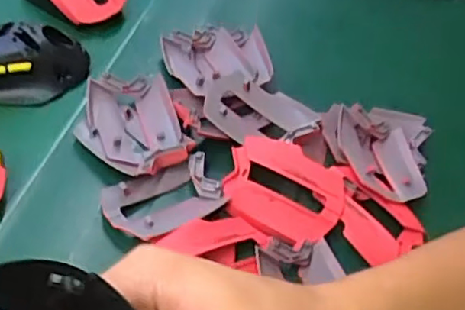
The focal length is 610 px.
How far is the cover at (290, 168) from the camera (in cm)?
41.0
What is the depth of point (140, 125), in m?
0.43
